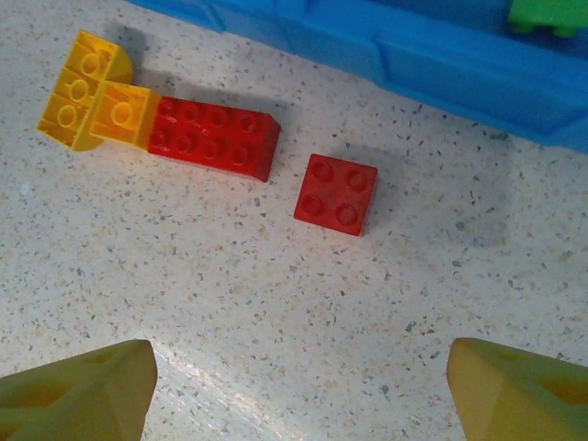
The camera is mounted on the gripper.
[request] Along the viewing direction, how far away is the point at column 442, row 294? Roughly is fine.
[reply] About 0.16 metres from the camera.
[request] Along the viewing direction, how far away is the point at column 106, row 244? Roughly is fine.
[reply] About 0.22 metres from the camera.
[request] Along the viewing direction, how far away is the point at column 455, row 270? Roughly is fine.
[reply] About 0.16 metres from the camera.
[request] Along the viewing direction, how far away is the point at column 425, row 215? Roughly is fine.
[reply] About 0.17 metres from the camera.
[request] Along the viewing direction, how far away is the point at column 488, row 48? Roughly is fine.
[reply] About 0.11 metres from the camera.
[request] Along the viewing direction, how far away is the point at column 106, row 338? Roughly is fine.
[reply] About 0.21 metres from the camera.
